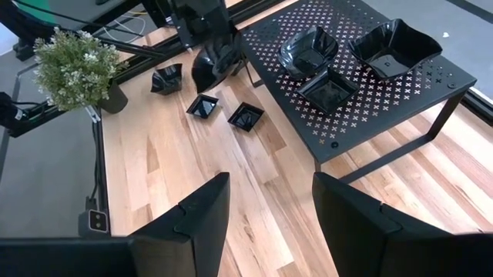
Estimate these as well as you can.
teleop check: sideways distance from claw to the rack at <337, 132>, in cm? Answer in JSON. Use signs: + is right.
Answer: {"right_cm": 10.1}
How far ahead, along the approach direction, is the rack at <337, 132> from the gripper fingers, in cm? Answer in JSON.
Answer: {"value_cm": 21.3}
